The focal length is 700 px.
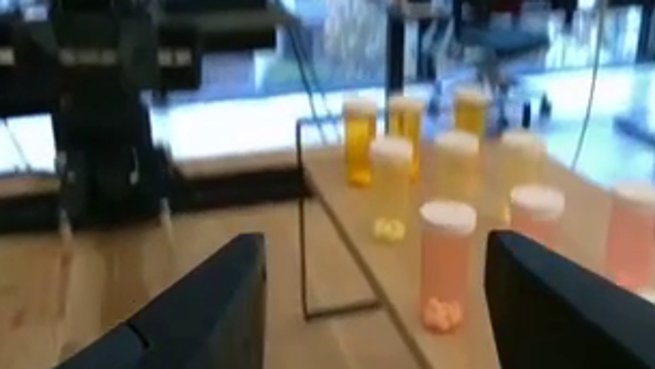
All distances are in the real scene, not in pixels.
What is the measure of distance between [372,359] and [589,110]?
3.478 metres

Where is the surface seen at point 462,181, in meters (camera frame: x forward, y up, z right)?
(0.427, 0.003, 0.082)

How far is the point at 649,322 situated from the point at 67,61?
1.821ft

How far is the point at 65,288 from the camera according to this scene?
0.659m

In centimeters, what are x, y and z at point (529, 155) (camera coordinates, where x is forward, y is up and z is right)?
(42.0, 1.8, 12.1)

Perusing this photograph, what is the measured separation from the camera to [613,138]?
3376 mm

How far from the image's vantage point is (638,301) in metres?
0.081

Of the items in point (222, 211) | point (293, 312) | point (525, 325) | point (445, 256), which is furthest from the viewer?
point (222, 211)

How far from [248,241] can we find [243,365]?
2.2 centimetres

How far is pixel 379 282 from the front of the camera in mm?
393

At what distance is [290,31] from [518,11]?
1.490 meters

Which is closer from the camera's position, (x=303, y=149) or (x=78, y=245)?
(x=303, y=149)

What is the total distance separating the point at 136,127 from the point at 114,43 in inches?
7.29

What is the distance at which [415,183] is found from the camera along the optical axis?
51.7 cm

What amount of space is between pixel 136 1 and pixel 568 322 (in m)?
0.584

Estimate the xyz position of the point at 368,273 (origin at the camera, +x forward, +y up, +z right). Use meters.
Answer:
(0.410, -0.051, 0.024)

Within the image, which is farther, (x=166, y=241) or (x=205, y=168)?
(x=205, y=168)

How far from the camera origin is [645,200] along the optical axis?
13.43 inches

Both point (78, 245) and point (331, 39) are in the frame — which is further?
point (331, 39)

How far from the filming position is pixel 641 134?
11.234 ft

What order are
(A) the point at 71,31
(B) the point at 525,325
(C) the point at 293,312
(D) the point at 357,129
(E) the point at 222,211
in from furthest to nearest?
(E) the point at 222,211 → (C) the point at 293,312 → (A) the point at 71,31 → (D) the point at 357,129 → (B) the point at 525,325

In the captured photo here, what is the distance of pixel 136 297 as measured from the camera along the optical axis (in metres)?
0.644

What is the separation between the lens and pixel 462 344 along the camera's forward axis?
0.338 m
